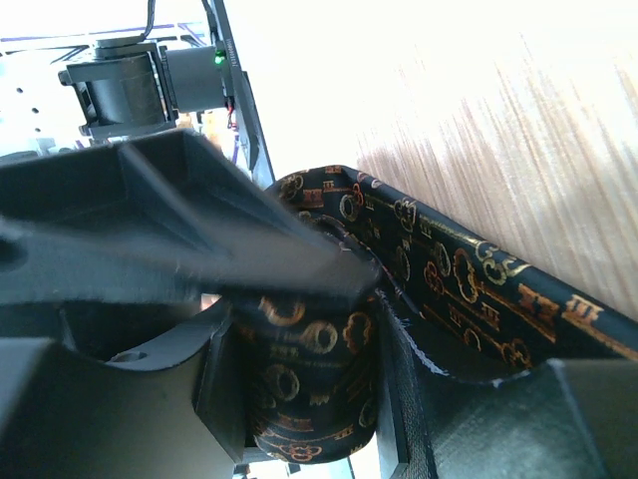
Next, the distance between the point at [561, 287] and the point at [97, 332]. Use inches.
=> 5 inches
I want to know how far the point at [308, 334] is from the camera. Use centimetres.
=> 9 centimetres
